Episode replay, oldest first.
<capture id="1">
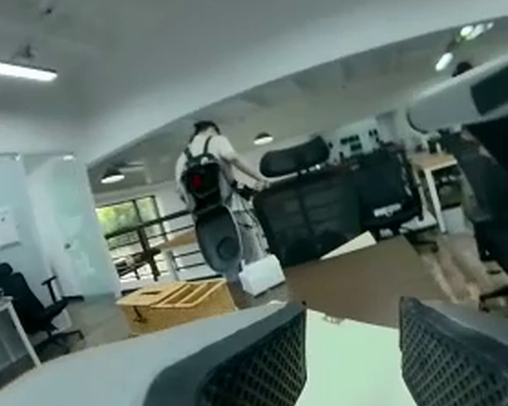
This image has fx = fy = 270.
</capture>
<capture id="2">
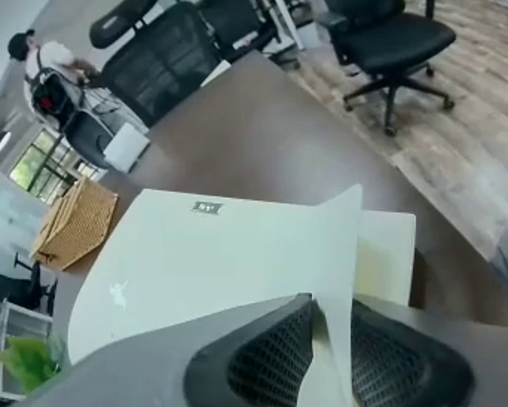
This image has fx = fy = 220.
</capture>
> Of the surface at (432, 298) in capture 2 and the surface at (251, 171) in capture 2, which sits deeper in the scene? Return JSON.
{"value": "surface at (251, 171) in capture 2"}
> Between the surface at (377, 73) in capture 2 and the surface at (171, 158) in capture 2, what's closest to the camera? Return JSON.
{"value": "surface at (171, 158) in capture 2"}
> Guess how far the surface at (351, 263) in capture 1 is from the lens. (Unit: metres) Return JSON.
{"value_m": 0.72}
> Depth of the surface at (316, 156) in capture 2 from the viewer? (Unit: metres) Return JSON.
{"value_m": 0.25}
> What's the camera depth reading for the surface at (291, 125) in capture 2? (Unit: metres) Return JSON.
{"value_m": 0.30}
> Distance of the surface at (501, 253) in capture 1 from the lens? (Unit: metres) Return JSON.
{"value_m": 0.86}
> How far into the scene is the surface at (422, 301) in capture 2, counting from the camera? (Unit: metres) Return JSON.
{"value_m": 0.13}
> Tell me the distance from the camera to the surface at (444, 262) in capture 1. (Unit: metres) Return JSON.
{"value_m": 1.78}
